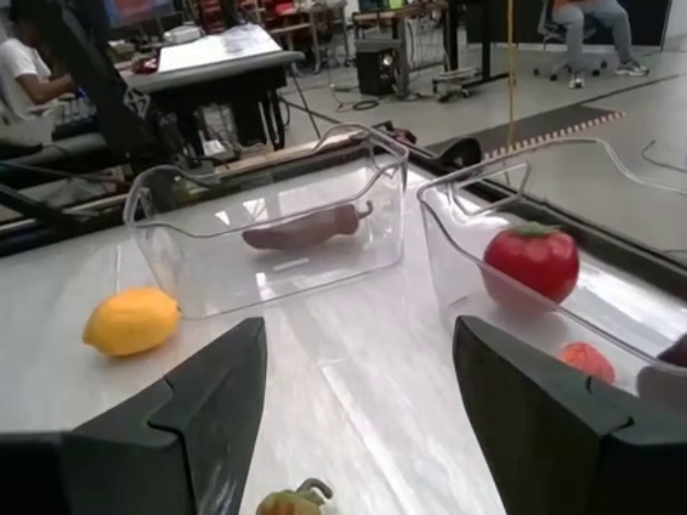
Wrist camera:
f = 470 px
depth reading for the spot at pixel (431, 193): 35.8 cm
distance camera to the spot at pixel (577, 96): 387.3 cm
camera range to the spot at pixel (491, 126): 352.1 cm
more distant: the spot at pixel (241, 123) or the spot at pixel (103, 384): the spot at pixel (241, 123)
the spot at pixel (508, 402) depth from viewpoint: 8.3 cm
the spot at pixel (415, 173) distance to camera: 66.2 cm
